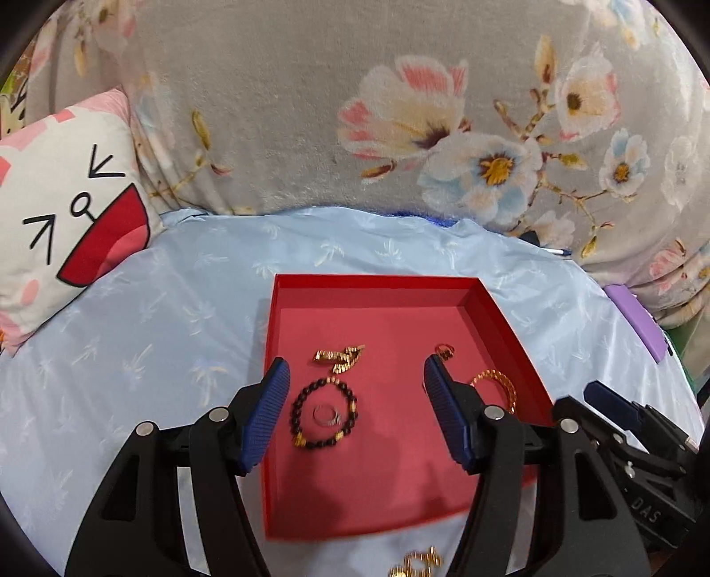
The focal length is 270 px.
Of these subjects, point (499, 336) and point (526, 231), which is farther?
point (526, 231)

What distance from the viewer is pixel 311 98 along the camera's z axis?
12.12 inches

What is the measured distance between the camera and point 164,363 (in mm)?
220

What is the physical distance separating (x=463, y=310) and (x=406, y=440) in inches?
7.62

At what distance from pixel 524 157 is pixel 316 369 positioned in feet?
1.463

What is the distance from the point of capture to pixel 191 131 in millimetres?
324

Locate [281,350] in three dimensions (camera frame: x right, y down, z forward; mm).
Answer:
(-74, 62, 260)

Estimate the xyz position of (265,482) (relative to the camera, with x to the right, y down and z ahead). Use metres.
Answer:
(-0.054, 0.117, 0.128)

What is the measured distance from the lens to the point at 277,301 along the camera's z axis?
0.873 ft

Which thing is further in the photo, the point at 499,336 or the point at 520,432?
the point at 499,336

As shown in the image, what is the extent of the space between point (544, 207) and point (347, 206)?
1.270 ft

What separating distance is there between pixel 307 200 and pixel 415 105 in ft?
0.774

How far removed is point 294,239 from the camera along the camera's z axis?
0.385m

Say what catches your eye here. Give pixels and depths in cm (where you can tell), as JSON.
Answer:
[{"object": "dark bead bracelet", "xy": [324, 411]}, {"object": "red tray", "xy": [373, 289], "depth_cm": 30.6}, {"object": "gold bracelet", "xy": [497, 384]}, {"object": "grey floral blanket", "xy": [311, 111], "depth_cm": 32.4}, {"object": "small gold ring", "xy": [445, 352]}, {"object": "cat-face pillow", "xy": [67, 209]}]

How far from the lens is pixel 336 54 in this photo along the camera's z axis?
0.257 meters

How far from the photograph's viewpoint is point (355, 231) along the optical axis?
0.408 m

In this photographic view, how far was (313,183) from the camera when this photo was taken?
42.0 cm

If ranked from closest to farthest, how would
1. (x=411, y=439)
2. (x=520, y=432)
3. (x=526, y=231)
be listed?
(x=520, y=432)
(x=411, y=439)
(x=526, y=231)
